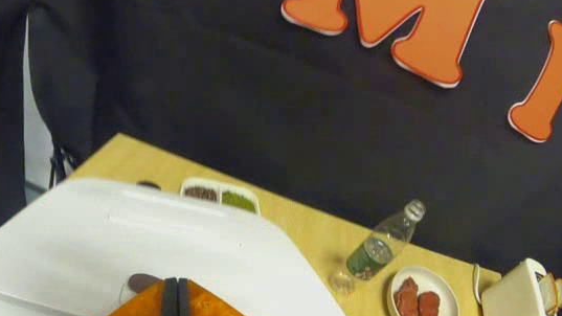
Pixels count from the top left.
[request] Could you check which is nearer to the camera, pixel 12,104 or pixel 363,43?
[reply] pixel 363,43
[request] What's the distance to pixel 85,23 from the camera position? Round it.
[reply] approx. 72 cm
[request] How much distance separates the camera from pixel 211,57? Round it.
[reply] approx. 67 cm
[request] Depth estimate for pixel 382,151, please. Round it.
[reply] approx. 70 cm
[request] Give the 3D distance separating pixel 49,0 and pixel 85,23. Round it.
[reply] approx. 14 cm
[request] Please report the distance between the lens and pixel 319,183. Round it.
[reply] approx. 78 cm
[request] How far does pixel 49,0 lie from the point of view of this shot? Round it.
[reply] approx. 65 cm
